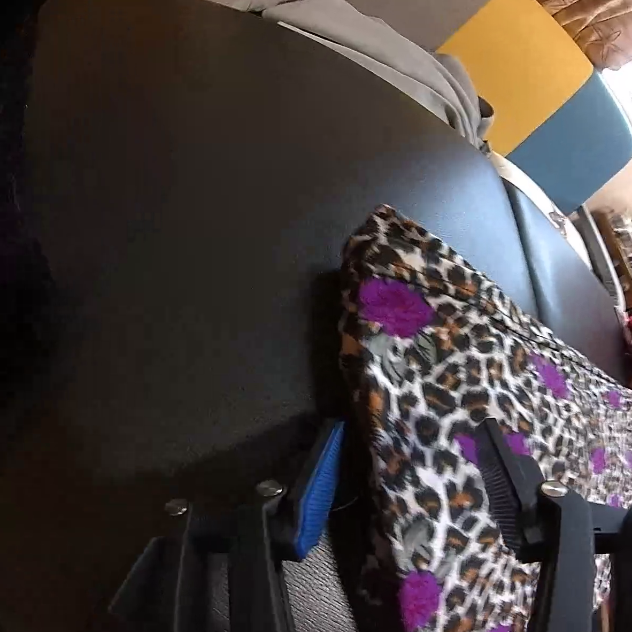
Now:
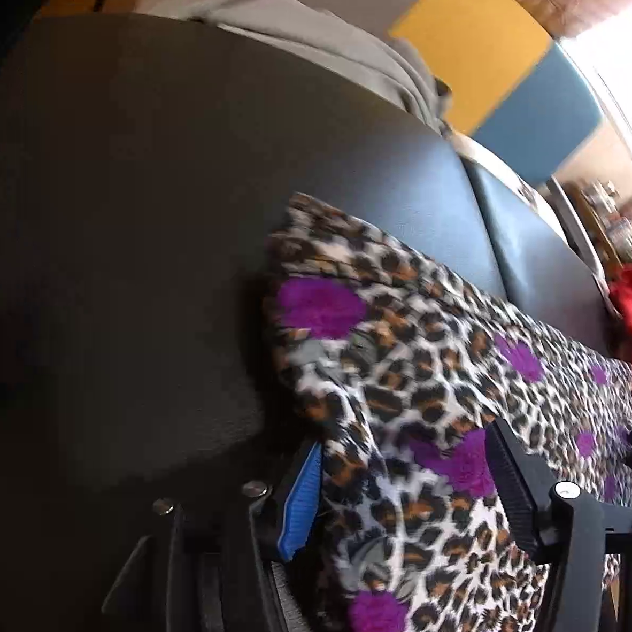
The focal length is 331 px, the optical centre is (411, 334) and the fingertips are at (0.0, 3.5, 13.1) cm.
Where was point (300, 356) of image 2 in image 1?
[372, 347]
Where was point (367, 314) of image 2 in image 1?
[432, 319]
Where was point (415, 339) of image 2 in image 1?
[468, 347]
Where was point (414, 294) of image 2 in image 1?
[471, 307]
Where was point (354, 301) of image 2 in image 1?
[422, 307]
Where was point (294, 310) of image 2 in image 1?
[370, 306]
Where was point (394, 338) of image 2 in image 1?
[451, 343]
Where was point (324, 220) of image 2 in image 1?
[403, 230]
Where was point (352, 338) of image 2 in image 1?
[417, 338]
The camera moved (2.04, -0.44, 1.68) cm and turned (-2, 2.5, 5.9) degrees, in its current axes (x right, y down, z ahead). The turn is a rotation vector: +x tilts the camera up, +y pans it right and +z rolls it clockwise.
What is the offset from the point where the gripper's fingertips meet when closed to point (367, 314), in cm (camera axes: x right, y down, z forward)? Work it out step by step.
Match in image 1: (432, 319)
Lens distortion: small
Corrected for the turn = (432, 319) rotated by (2, -2.5, -5.9) degrees = (415, 306)
Disparity in x = 415 - 367 = 48 px
Pixels from centre = 415 - 411 = 4 px
Depth = (focal length · move right - pixels from centre · move ahead) / disparity = (331 · 2.04 - 4 · 1.68) / 48 = (675.24 - 6.72) / 48 = 668.52 / 48 = 13.9 cm
Right of the camera = (x - centre x) · depth / focal length = (367 - 411) · 13.9 / 331 = -1.8 cm
Down from the camera = (y - centre y) · depth / focal length = (314 - 334) · 13.9 / 331 = -0.8 cm
Offset = (right, down, depth) - fingertips = (-1.8, -0.8, 13.9) - (0.0, 3.5, 13.1) = (-1.8, -4.3, 0.8) cm
Between the fingers? no
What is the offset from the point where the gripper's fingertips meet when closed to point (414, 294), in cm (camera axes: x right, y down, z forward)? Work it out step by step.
Match in image 1: (471, 307)
Lens distortion: small
Corrected for the turn = (471, 307) rotated by (2, -2.5, -5.9) degrees = (453, 290)
Disparity in x = 453 - 414 = 39 px
Pixels from centre = 453 - 411 = 42 px
Depth = (focal length · move right - pixels from centre · move ahead) / disparity = (331 · 2.04 - 42 · 1.68) / 39 = (675.24 - 70.56) / 39 = 604.68 / 39 = 15.5 cm
Right of the camera = (x - centre x) · depth / focal length = (414 - 411) · 15.5 / 331 = 0.1 cm
Down from the camera = (y - centre y) · depth / focal length = (294 - 334) · 15.5 / 331 = -1.9 cm
Offset = (right, down, depth) - fingertips = (0.1, -1.9, 15.5) - (0.0, 3.5, 13.1) = (0.1, -5.4, 2.4) cm
Between the fingers? no
